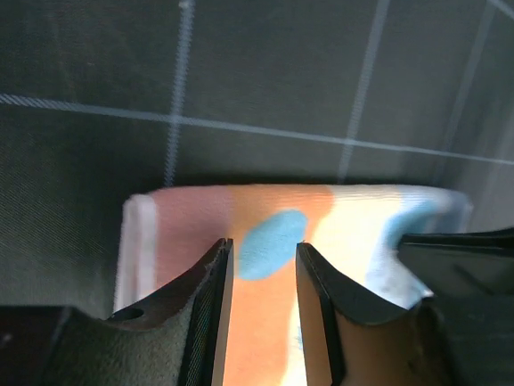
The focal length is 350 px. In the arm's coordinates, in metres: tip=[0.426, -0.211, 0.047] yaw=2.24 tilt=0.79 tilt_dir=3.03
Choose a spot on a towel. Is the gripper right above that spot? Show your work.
Towel: pixel (360, 224)
Where the gripper would land: (241, 234)
Offset right in the picture ≈ 0.086 m
Offset up in the picture ≈ -0.016 m, after correcting for the viewing angle (in raw pixels, the point is above the landing spot)
Picture right, in the arm's axes = (cos(yaw), sin(yaw)) = (cos(2.24), sin(2.24)) = (-0.620, 0.784)
Picture up, in the arm's axes = (-sin(yaw), cos(yaw)) = (-0.784, -0.620)
Move = offset right * picture right + offset up * picture up = 0.086 * (-0.620, 0.784) + (-0.016) * (-0.784, -0.620) = (-0.041, 0.077) m
Target = tip + move = (0.426, -0.211) + (-0.041, 0.077) = (0.385, -0.134) m
Length of the move = sqrt((-0.041)^2 + 0.077^2) = 0.087 m
Lined up (within 0.02 m)? 0.087 >= 0.02, so no
